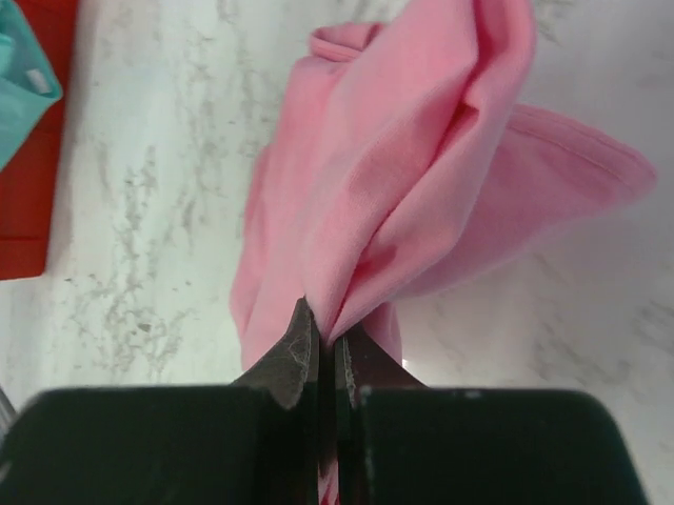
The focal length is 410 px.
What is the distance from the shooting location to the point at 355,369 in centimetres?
8.5

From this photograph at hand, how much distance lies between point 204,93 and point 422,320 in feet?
0.900

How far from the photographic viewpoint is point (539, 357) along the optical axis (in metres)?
0.207

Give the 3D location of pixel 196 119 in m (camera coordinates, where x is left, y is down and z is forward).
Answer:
(0.126, -0.121, 0.371)

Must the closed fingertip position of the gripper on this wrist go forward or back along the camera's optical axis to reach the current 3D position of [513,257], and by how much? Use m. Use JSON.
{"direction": "forward", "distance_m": 0.062}

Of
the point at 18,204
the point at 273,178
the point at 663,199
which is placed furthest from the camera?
the point at 18,204

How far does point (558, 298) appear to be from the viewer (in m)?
0.202

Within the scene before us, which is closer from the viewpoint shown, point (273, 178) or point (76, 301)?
point (273, 178)

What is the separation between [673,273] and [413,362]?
136mm

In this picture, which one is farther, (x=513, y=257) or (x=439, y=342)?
(x=439, y=342)

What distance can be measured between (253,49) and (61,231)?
1.306 feet

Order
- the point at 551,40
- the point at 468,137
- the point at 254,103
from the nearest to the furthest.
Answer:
1. the point at 468,137
2. the point at 551,40
3. the point at 254,103

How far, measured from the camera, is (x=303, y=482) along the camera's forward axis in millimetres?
65

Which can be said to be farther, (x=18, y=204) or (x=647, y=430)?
(x=18, y=204)

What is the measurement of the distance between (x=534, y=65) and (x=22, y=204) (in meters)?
0.595

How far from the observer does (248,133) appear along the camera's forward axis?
33.1cm

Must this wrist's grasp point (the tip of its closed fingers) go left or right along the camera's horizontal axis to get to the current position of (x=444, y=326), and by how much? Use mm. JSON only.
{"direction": "right", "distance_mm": 65}

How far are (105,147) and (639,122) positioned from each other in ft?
1.637

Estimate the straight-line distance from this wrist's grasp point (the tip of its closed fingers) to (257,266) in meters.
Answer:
0.164

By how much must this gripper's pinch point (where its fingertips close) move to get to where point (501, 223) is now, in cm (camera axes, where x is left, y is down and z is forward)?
(-8.2, -3.5, 4.7)

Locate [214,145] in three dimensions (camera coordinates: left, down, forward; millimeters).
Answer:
(105, -94, 356)

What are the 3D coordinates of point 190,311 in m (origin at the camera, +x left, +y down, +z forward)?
(0.134, 0.054, 0.381)

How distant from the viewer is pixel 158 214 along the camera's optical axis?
40.9 centimetres

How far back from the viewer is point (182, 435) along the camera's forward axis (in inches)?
1.24

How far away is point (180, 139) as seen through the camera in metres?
0.386

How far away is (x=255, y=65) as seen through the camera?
325 millimetres

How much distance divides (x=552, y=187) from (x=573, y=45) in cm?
7.1
